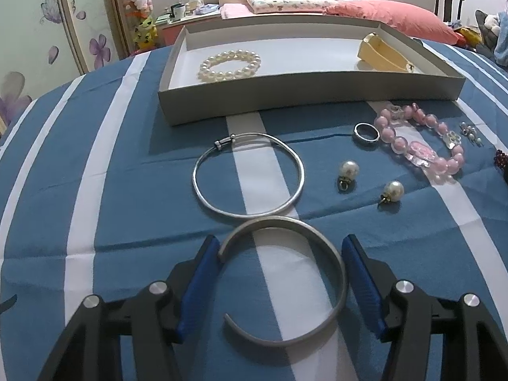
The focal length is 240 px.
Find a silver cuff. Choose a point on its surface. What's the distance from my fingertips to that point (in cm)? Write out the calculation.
Where the fingertips would meet: pixel (281, 243), depth ≈ 13.1 cm
Silver cuff: pixel (231, 138), depth ≈ 17.2 cm
Ahead = object depth - fingertip depth = 17.2 - 13.1 = 4.1 cm
Right of the fingertips ≈ -3.6 cm
Down from the fingertips ≈ -6.5 cm
Distance = √(ahead² + right² + down²) = √(4.1² + (-3.6)² + (-6.5)²) = 8.5 cm
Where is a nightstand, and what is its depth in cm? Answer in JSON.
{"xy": [169, 31], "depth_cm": 143.4}
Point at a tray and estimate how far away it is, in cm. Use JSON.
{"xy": [310, 63], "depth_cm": 26.2}
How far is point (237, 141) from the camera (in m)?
0.175
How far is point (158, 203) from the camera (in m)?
0.140
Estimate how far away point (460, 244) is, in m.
0.124
